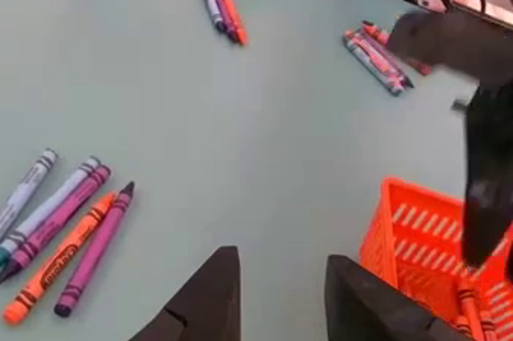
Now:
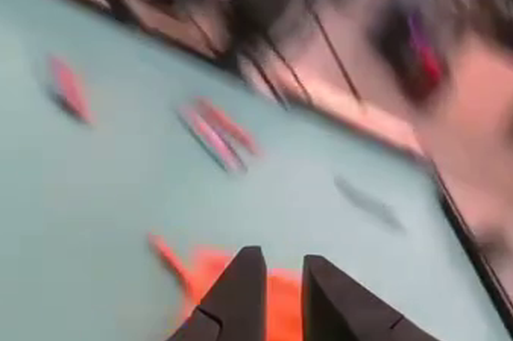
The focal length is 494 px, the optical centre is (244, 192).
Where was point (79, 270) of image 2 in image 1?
[245, 196]
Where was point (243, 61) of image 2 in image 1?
out of view
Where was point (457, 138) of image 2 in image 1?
out of view
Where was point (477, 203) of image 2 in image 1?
out of view
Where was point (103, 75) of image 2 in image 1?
out of view
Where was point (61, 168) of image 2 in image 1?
[222, 93]
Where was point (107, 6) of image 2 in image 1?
out of view
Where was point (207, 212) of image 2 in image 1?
[376, 142]
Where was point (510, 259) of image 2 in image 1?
out of view
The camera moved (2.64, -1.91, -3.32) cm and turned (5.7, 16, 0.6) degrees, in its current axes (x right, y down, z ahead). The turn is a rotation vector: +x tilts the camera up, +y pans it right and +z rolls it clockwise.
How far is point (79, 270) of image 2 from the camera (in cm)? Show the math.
Match in image 1: (245, 196)
Lens distortion: small
With the camera's turn undone = (245, 196) rotated by (-5.7, -16, -0.6) degrees = (103, 248)
Shift in x = 103 - 79 = 24 px
Pixels from centre = 103 - 244 = -141 px
Depth = (focal length · move right - pixels from centre · move ahead) / shift = (494 · 2.64 - (-141) · (-3.32)) / 24 = (1304.16 - 468.12) / 24 = 836.04 / 24 = 34.8 cm
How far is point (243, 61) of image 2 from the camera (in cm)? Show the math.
Match in image 1: out of view, so can't triangulate
Depth ≈ 67.8 cm
